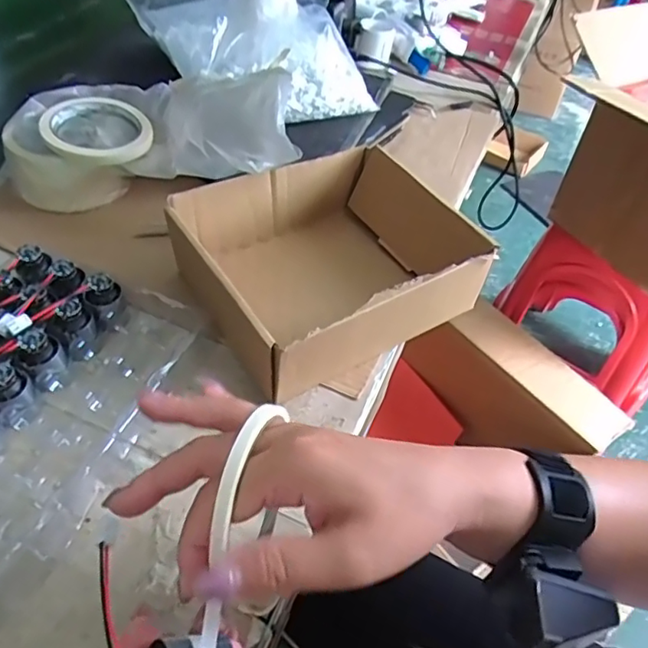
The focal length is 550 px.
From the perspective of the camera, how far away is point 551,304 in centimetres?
149.2

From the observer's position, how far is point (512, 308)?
3.818 ft

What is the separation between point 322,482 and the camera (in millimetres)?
226

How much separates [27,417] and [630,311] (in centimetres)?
101.0

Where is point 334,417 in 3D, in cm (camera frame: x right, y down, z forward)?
(0.8, 6.8, 40.7)

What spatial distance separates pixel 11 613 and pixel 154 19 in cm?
51.5

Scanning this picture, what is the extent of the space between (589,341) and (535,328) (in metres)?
0.139

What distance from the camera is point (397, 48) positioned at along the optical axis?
31.49 inches

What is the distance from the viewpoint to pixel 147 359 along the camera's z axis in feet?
1.361

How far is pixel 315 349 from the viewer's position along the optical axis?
0.416m

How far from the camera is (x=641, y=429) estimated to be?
1.287 metres

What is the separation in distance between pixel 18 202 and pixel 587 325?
4.514 ft

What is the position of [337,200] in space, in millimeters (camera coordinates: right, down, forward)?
(13, -123, 550)

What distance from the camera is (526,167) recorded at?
190.4cm

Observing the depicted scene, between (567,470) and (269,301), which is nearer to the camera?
(567,470)

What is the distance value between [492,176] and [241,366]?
67.94 inches

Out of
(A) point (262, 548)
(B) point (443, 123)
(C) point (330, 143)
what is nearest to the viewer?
(A) point (262, 548)

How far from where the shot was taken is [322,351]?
0.419 metres

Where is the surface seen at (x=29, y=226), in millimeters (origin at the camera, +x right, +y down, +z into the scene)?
(-272, -90, 512)

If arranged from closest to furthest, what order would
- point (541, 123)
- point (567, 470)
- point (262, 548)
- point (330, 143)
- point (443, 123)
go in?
point (262, 548)
point (567, 470)
point (330, 143)
point (443, 123)
point (541, 123)

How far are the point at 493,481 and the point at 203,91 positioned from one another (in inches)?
15.68

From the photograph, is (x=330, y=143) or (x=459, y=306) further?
(x=330, y=143)
